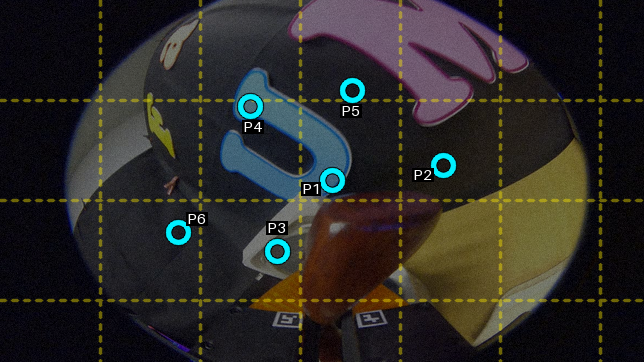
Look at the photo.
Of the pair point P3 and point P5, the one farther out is point P3.
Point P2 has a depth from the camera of 11.2 inches.
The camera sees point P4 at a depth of 11.1 inches.
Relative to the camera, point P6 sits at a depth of 18.2 inches.
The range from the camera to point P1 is 14.6 inches.
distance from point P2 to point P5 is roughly 9.1 inches
